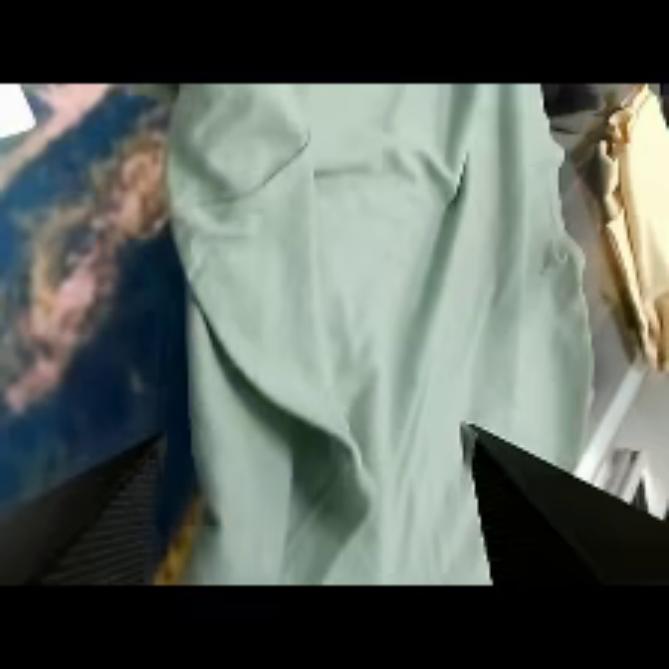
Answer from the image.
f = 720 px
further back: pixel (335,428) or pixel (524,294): pixel (524,294)
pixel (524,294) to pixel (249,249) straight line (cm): 33.1
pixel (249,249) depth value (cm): 35.8
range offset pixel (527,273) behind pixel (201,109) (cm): 27.2
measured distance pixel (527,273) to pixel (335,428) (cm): 31.1
